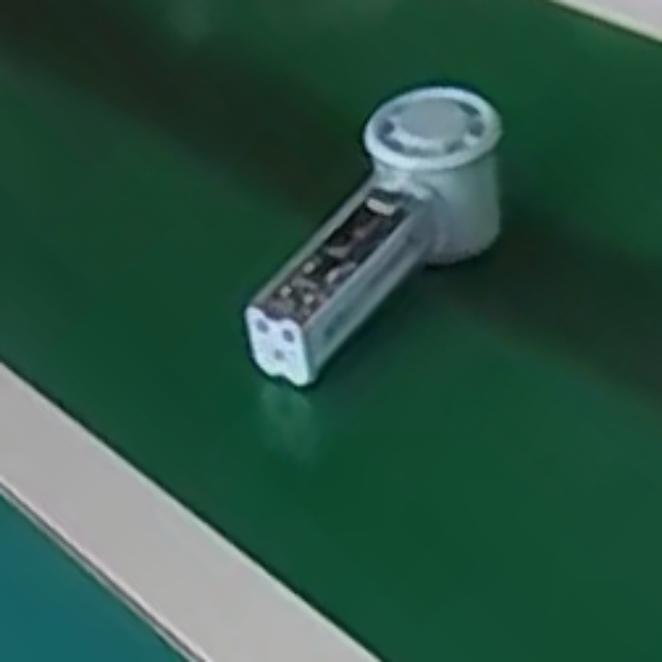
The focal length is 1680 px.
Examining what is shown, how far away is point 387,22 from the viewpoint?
1.29 m

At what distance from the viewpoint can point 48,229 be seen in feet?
4.26

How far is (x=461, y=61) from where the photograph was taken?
1303 millimetres

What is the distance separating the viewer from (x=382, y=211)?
699 millimetres

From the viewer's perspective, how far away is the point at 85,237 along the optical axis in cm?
133.5

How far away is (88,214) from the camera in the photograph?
132.1 centimetres

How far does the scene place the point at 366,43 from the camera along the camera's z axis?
1294 mm

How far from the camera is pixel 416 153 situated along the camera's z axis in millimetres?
709

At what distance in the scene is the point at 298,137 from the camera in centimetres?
133.5

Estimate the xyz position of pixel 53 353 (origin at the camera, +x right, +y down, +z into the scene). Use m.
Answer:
(-0.224, 0.017, 1.372)
